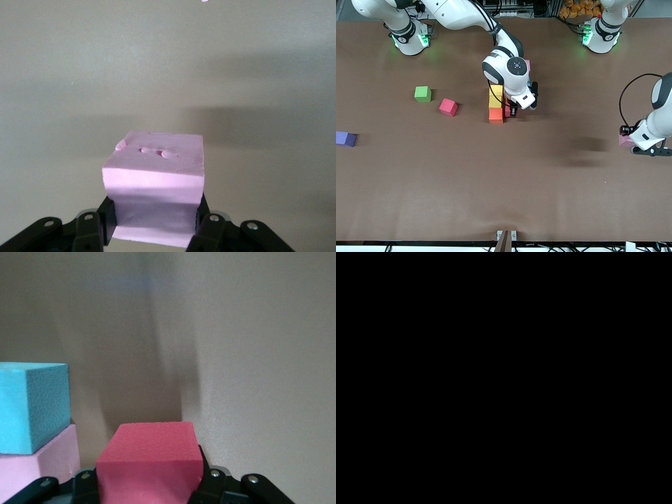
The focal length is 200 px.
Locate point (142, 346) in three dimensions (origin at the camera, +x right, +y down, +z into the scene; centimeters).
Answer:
(-2.5, -3.0, 18.7)

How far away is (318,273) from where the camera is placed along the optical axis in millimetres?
179

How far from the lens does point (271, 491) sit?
0.315ft

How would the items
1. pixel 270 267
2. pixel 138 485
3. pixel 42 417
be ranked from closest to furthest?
pixel 138 485 → pixel 42 417 → pixel 270 267

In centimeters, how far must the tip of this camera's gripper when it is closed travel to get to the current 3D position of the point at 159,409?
4.3

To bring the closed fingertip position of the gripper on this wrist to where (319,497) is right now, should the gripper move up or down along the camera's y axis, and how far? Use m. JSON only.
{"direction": "down", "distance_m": 0.062}

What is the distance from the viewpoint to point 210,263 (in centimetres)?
17.8

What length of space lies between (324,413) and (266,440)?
6.2cm

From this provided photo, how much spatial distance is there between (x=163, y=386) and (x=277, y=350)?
112mm

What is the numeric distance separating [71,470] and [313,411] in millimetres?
237

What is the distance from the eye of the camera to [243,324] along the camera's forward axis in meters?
0.185

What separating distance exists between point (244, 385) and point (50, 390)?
0.169m

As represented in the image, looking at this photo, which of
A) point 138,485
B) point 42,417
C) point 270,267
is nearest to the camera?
point 138,485

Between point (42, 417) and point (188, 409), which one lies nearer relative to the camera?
point (42, 417)

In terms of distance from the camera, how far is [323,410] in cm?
19.6

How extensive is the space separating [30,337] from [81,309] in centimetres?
5.4

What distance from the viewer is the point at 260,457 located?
0.202 metres

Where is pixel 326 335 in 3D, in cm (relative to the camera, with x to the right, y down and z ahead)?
(14.6, -4.0, 18.7)

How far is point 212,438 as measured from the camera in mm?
199

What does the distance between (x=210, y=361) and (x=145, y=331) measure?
0.066m

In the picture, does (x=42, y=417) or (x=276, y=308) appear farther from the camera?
(x=276, y=308)

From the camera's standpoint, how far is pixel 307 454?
202 millimetres

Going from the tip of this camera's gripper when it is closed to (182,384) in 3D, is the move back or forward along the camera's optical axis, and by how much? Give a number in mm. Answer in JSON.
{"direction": "forward", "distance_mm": 28}

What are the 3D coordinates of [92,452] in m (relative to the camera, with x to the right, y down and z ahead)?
(-0.076, 0.073, 0.201)

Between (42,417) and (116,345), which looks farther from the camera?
(116,345)

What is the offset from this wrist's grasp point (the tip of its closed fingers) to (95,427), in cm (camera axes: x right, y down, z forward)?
(-6.1, -1.2, 3.4)

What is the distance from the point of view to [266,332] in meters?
0.186
